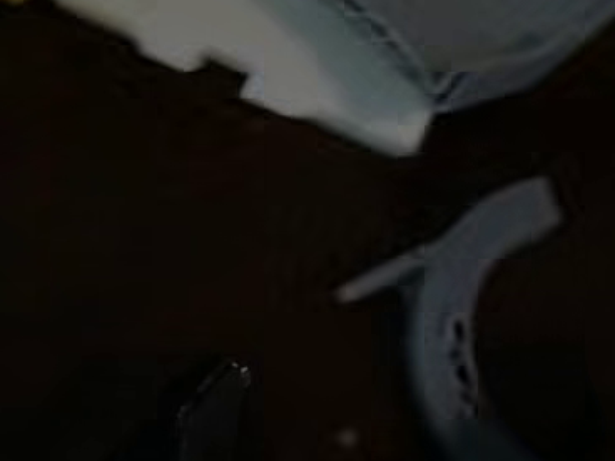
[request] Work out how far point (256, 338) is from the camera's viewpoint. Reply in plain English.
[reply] Looks like 11.7 cm.
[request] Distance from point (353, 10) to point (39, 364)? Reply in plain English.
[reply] 9.8 cm
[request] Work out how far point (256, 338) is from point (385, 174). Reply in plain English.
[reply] The distance is about 4.8 cm.
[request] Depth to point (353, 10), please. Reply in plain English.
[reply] I'd estimate 15.4 cm.
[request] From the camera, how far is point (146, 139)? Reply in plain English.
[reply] Estimated at 15.0 cm.
